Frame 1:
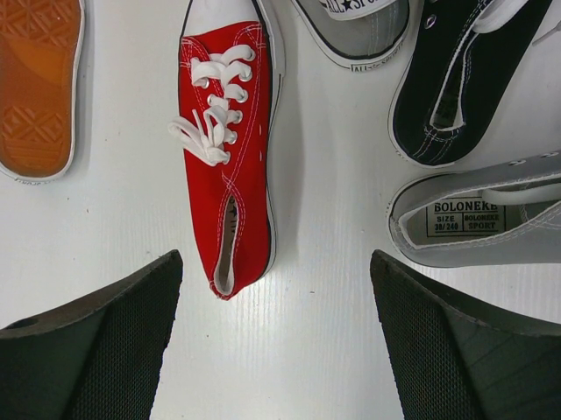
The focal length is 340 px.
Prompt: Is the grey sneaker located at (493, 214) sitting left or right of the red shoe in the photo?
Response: right

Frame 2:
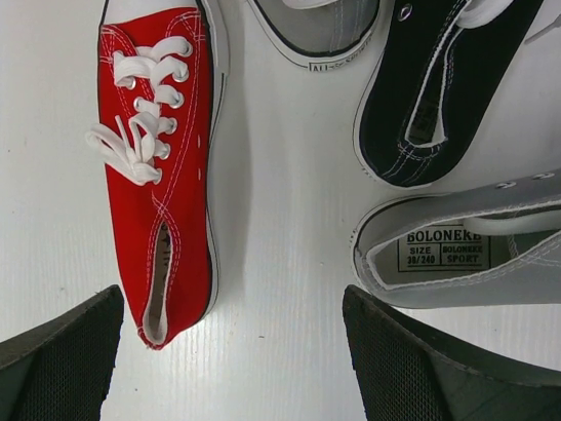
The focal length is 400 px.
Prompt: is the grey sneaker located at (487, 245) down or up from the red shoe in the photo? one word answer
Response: down

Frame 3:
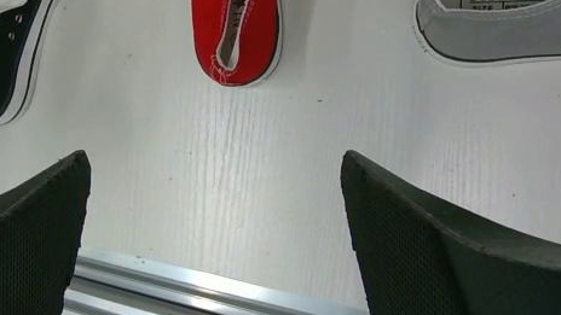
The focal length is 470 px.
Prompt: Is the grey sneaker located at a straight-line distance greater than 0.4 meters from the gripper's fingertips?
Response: no

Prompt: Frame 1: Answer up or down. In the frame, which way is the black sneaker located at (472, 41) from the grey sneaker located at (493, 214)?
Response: up

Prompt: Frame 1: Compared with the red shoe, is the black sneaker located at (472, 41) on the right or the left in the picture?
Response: right

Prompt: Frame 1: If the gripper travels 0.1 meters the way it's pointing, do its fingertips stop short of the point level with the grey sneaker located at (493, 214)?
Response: no

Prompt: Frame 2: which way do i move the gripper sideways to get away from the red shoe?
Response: right

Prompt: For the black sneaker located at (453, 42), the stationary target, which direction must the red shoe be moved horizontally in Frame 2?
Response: right

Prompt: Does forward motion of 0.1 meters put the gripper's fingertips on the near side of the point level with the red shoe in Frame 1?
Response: yes

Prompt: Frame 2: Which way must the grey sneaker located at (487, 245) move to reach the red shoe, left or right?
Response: left

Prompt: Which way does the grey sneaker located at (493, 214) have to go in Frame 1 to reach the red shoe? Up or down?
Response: up

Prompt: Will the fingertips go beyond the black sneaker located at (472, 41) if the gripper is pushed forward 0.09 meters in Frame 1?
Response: no

